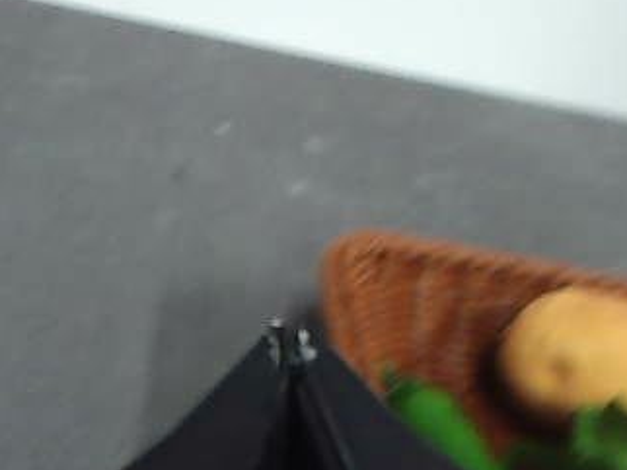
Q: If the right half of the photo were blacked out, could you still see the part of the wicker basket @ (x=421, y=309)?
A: no
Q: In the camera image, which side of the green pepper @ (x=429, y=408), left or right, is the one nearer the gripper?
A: left
